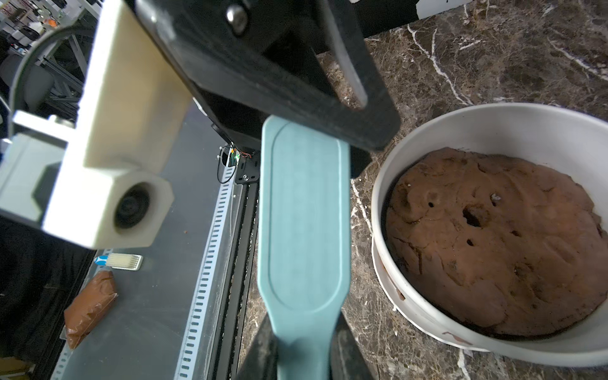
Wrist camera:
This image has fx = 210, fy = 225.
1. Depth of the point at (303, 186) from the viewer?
Approximately 7.8 cm.
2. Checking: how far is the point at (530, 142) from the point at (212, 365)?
Approximately 53.9 cm.
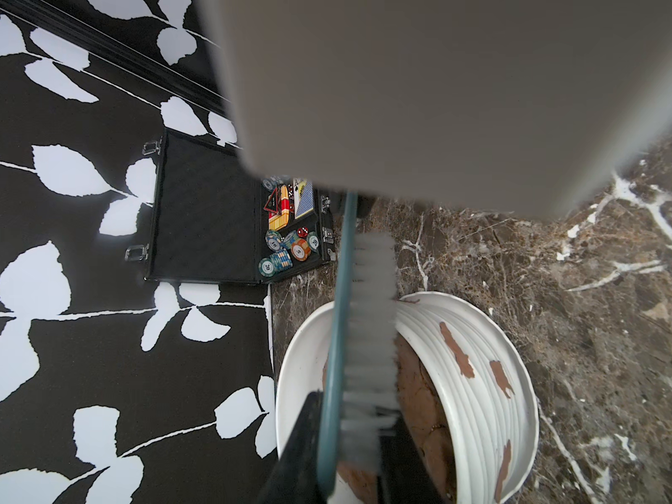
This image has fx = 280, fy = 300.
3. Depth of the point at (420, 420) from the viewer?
Approximately 23.4 cm.
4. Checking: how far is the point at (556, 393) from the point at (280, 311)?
Approximately 48.9 cm.
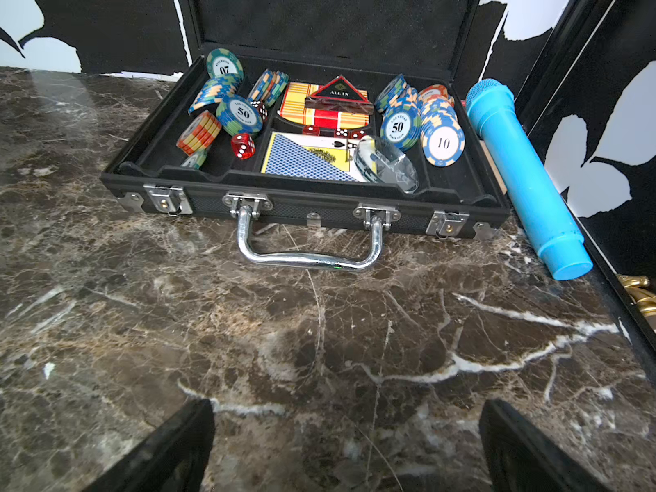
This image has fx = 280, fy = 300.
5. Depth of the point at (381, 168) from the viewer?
Approximately 23.1 cm.
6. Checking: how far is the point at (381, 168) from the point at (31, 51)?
Approximately 48.6 cm.
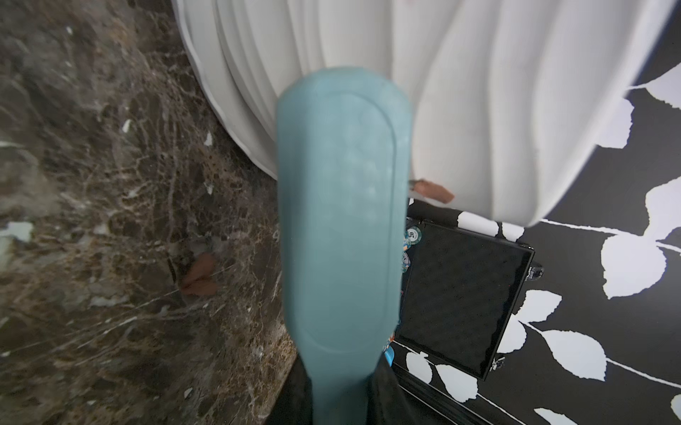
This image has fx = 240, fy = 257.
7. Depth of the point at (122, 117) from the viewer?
Approximately 11.5 cm.
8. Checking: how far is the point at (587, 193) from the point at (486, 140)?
Approximately 50.7 cm.
